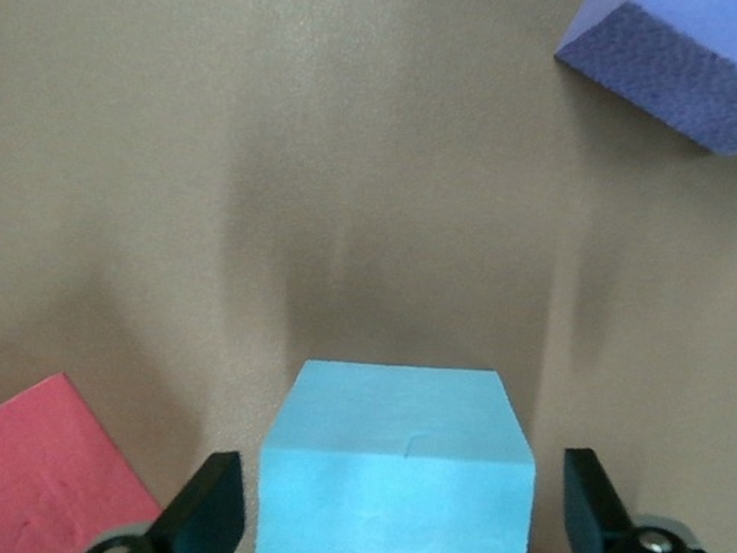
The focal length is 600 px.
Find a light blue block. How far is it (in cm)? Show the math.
Pixel: (396, 484)
Edge pixels: (259, 486), (532, 499)
Apparent size = √((532 − 259)² + (499 − 486)²) = 273 px
True size ≈ 5.7 cm
Depth = focal length × true size ÷ apparent size = 600 × 5.7 ÷ 273 = 12.5 cm
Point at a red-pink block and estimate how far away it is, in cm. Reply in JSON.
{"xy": [42, 480], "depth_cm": 15.1}
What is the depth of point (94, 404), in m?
0.181
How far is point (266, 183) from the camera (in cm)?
17.6
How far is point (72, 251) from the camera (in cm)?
17.5
